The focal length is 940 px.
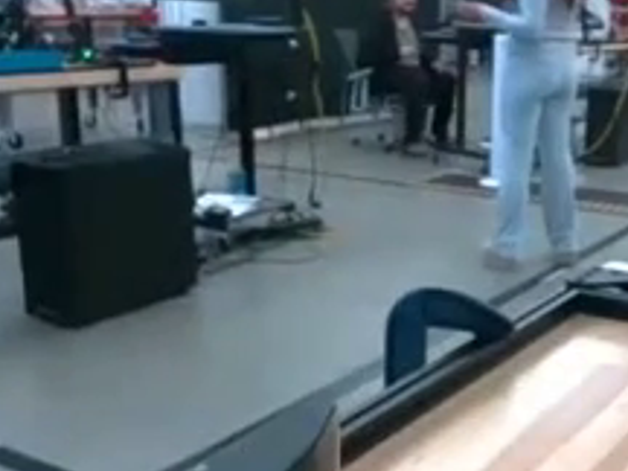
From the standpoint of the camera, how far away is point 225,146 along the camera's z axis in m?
4.972

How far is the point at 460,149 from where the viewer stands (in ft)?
18.147

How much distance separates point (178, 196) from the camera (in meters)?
3.616

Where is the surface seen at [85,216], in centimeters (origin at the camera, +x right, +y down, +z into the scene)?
(-74.1, -5.8, 335.8)

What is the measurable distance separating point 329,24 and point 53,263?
234.7cm

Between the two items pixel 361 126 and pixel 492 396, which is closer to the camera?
pixel 492 396

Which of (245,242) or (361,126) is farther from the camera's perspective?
(361,126)

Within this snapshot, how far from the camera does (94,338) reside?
3146 mm

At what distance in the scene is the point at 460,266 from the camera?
3741 mm

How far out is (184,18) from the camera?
4113 mm

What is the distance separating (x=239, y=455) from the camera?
0.092 meters

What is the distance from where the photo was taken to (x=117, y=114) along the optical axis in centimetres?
435.5

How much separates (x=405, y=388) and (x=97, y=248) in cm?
289.3

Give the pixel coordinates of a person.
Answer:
(536,50)

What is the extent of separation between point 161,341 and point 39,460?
787mm

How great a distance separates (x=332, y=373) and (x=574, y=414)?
2226mm

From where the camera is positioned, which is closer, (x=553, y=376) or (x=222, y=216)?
(x=553, y=376)

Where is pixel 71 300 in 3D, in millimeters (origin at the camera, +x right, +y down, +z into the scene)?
(-791, 224, 3352)
